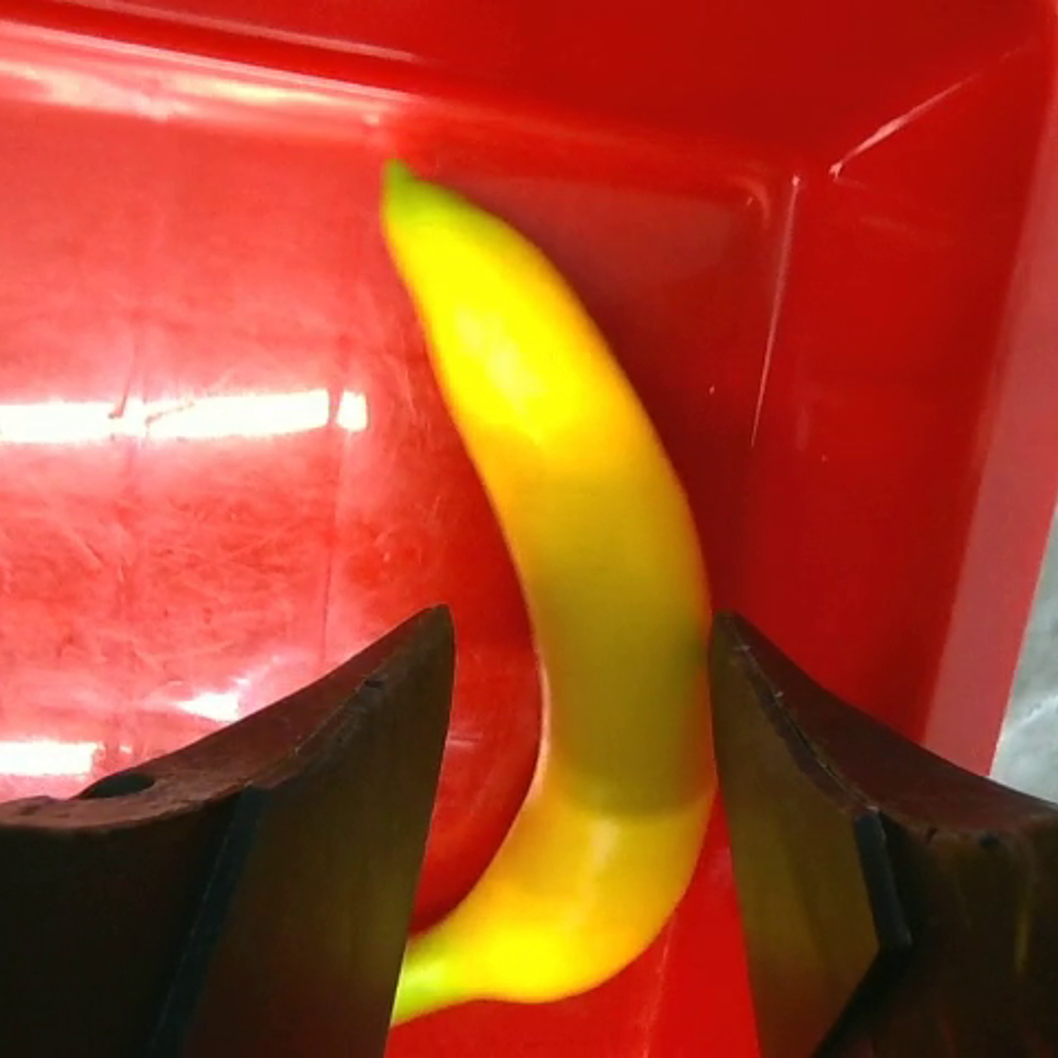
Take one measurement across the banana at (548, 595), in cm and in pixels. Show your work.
Physical span ≈ 13.5 cm
Endpoints: (544, 259), (554, 999)
Apparent span = √((554 - 544)² + (999 - 259)²) = 740 px
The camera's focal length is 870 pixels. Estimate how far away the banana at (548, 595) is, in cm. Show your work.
Distance = focal length × physical span / apparent span = 870 × 13.5 / 740 = 15.9 cm
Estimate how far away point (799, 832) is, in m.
0.077
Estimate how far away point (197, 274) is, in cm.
16.0
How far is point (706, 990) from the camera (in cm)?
18.3
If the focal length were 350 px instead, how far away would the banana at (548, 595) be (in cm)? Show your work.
Distance = focal length × physical span / apparent span = 350 × 13.5 / 740 = 6.4 cm
